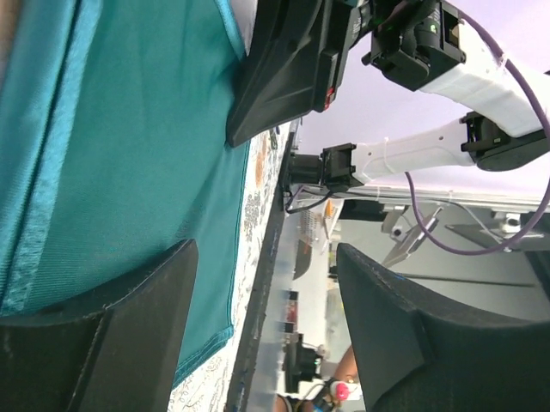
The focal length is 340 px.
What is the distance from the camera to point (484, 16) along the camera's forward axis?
68.4 cm

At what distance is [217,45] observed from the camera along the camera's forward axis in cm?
21.8

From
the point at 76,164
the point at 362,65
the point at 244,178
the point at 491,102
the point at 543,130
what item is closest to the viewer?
the point at 76,164

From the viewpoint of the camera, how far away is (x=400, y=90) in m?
0.822

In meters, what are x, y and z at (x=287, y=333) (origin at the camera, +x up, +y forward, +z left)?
(-0.337, 0.912, -0.052)

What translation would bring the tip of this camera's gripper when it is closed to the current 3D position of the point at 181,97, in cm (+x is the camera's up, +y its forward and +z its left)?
(7.7, 2.7, 4.4)

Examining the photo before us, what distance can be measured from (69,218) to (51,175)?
17 millimetres

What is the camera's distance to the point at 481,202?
94.9 cm

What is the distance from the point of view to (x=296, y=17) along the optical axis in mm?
225

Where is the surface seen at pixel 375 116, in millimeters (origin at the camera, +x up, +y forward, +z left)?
(244, 883, -283)

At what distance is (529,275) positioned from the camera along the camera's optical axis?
312.3 centimetres

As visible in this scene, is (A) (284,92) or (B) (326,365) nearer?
(A) (284,92)

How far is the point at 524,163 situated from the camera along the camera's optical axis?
466mm

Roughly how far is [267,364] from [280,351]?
0.244 meters

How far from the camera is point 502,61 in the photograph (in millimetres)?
357

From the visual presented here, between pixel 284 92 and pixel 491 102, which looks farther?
pixel 491 102

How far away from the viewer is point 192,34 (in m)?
0.182

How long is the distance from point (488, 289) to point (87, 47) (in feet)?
12.002

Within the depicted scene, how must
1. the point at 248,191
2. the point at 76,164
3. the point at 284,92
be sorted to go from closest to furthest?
the point at 76,164
the point at 284,92
the point at 248,191

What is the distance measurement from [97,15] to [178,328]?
0.353ft

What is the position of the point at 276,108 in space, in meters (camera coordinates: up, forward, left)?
(0.080, 0.270, -0.006)

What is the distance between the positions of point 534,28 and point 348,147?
47.3cm

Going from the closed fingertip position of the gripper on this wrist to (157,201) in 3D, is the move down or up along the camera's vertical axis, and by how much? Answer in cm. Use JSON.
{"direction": "up", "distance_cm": 2.2}

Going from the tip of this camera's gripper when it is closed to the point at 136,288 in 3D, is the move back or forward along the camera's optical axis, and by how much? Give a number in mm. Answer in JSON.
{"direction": "back", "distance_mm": 59}

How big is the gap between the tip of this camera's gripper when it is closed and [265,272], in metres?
0.357

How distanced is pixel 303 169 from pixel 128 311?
607 millimetres

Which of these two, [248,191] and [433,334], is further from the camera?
[248,191]
